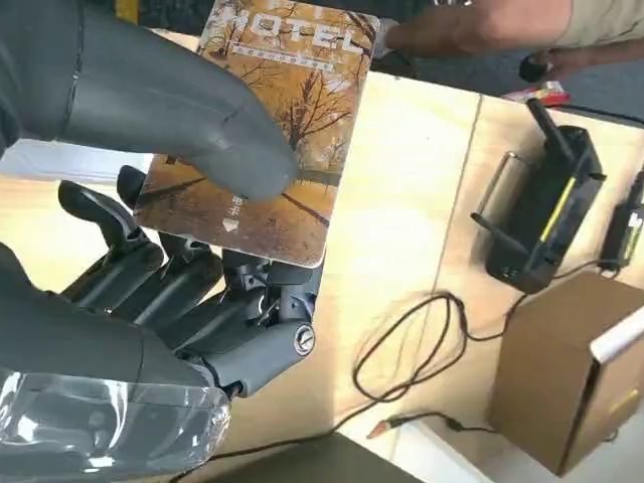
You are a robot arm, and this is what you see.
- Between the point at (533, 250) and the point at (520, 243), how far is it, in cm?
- 1.6 centimeters.
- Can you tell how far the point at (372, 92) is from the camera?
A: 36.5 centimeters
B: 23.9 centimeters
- A: 36.5 centimeters
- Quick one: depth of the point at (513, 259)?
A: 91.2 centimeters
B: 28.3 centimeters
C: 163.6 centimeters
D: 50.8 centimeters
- D: 50.8 centimeters
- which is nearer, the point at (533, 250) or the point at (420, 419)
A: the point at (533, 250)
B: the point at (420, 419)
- A: the point at (533, 250)
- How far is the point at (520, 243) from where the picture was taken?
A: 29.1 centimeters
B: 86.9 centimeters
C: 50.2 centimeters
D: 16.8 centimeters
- C: 50.2 centimeters
